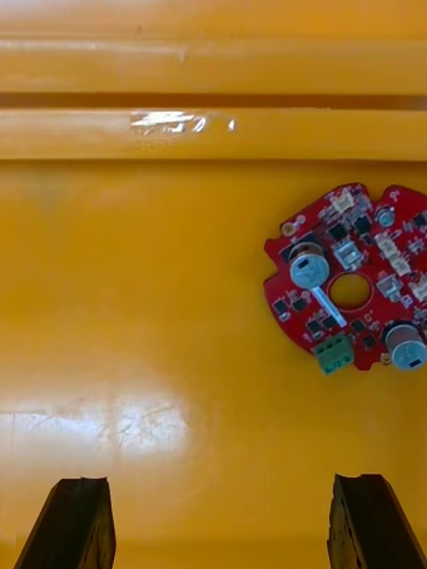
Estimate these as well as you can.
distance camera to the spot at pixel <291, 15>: 7.4 in
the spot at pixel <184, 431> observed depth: 10.4 in
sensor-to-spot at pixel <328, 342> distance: 9.3 in
